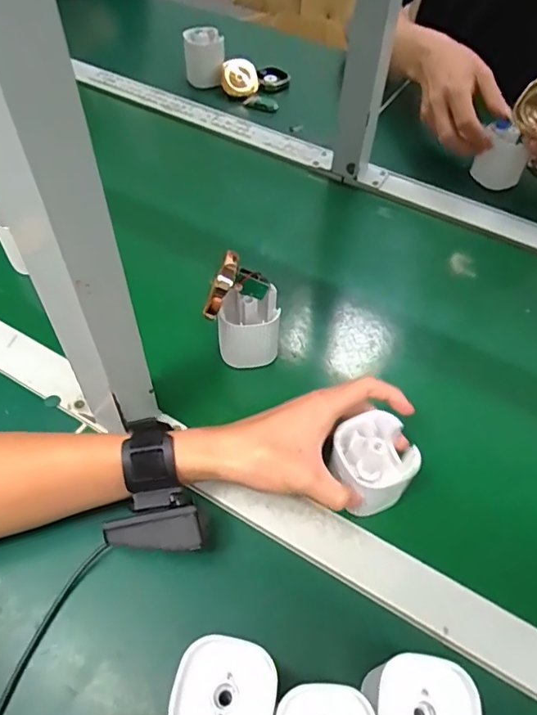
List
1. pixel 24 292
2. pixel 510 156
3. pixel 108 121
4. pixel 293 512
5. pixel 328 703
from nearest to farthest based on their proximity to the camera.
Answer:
1. pixel 328 703
2. pixel 293 512
3. pixel 24 292
4. pixel 510 156
5. pixel 108 121

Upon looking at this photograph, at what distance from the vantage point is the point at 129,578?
1.206 feet

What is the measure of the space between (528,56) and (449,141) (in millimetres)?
262

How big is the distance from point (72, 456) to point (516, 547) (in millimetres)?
527

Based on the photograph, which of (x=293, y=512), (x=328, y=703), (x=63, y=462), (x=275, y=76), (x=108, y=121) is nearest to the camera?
(x=328, y=703)

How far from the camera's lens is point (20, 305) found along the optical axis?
1.961 ft

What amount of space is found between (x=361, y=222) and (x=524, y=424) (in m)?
0.306

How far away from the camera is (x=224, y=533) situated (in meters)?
0.389

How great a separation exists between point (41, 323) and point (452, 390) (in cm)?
49.8

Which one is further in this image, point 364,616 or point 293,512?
point 293,512

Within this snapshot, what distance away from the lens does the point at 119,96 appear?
0.819m

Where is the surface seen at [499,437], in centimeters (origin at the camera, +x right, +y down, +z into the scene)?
(27.5, 9.5, 61.5)

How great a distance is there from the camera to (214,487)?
0.405 meters

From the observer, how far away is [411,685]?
0.954ft

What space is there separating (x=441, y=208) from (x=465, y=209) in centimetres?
2.8

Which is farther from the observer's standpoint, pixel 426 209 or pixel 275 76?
pixel 275 76

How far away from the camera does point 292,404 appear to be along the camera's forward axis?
1.220ft

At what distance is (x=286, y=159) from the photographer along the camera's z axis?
0.710 meters

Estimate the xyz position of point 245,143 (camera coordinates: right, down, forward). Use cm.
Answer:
(-3.3, -30.1, 73.2)

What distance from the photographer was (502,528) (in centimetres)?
62.5

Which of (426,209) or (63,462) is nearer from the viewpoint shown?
(63,462)

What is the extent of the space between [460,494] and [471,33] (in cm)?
64.9

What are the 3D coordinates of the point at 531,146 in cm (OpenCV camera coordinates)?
(30.3, -24.3, 59.5)
